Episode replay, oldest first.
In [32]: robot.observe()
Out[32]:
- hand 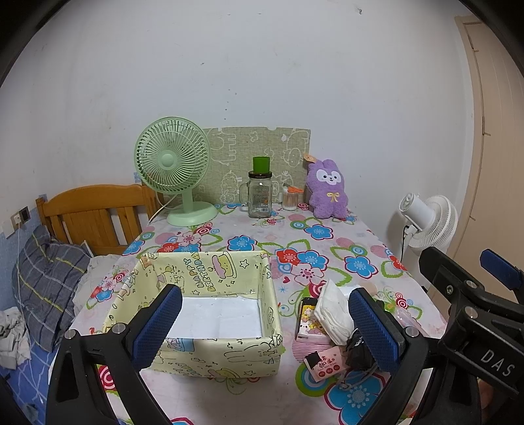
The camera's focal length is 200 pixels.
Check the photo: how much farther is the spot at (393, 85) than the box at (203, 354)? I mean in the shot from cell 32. 15.0 inches
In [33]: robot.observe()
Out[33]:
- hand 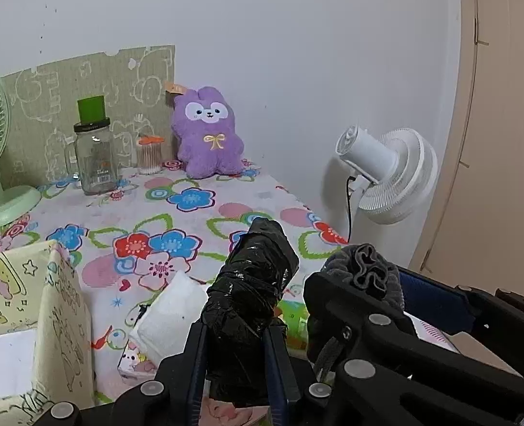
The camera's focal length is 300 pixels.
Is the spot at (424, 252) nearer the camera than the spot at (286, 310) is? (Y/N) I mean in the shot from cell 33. N
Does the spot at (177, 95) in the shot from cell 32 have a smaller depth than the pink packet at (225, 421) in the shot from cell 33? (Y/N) N
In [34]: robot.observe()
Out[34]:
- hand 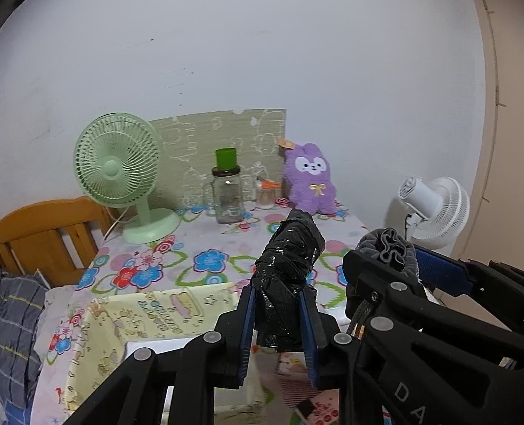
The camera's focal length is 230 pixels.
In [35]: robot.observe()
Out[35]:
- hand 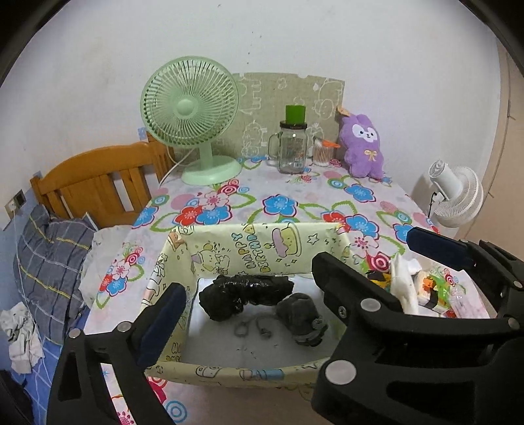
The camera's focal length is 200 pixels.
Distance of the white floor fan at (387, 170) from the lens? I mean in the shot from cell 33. 28.7 inches
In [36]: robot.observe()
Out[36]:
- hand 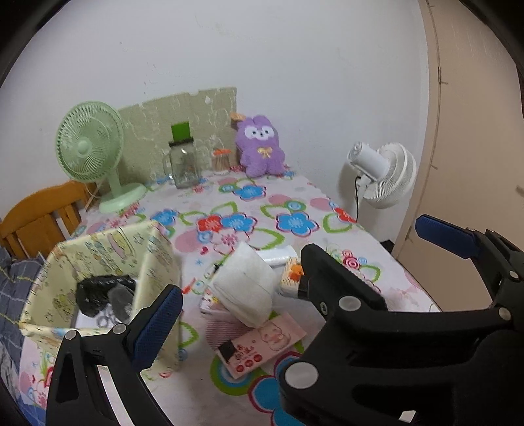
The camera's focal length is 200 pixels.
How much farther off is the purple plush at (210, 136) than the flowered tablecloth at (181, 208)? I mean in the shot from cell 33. 4.2 inches
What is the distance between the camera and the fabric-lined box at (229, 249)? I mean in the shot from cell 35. 8.8 inches
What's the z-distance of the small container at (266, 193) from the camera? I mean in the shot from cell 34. 25.0 inches
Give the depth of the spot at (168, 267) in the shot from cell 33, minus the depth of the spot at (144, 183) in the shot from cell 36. -11.1 inches
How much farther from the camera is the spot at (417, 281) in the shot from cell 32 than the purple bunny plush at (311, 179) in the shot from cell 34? 18.5 inches
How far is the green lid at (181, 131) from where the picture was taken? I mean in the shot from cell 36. 17.9 inches
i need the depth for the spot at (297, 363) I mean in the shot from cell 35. 7.0 inches
